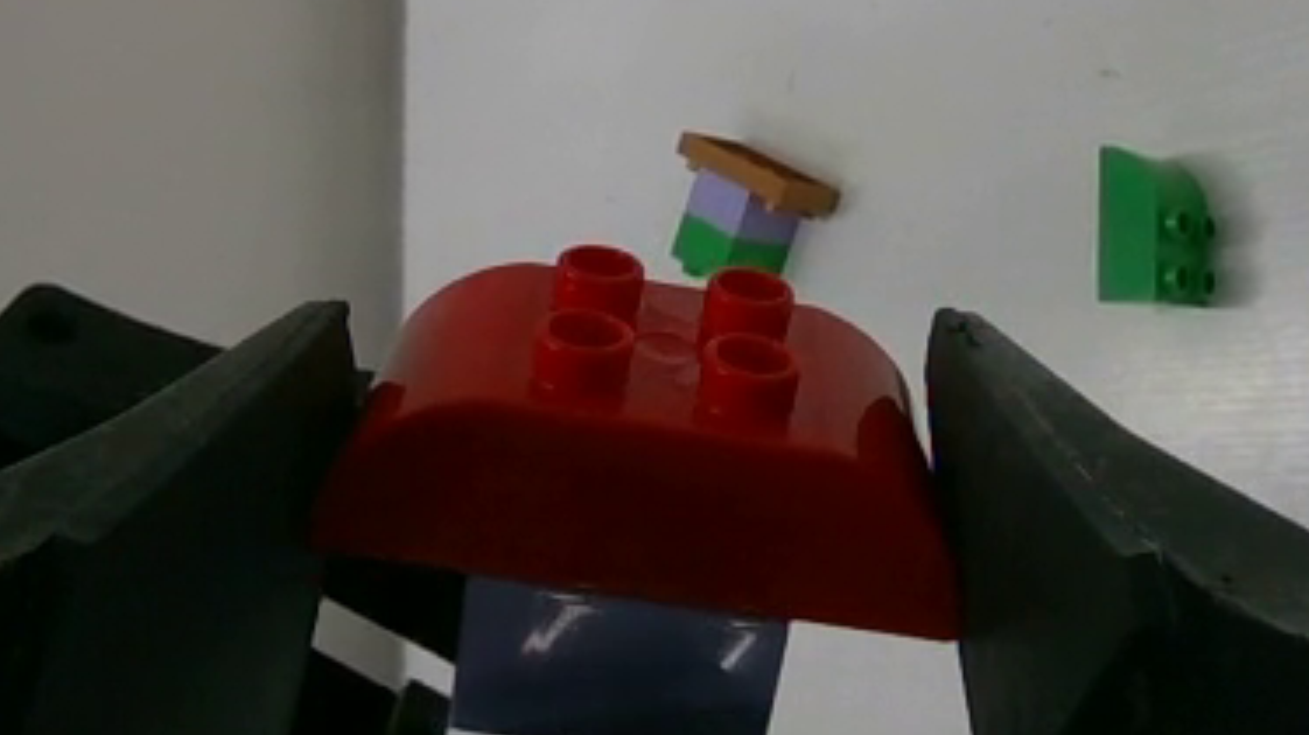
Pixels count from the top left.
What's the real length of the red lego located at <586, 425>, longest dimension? around 5.2 centimeters
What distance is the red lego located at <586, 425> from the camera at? around 12.0 centimeters
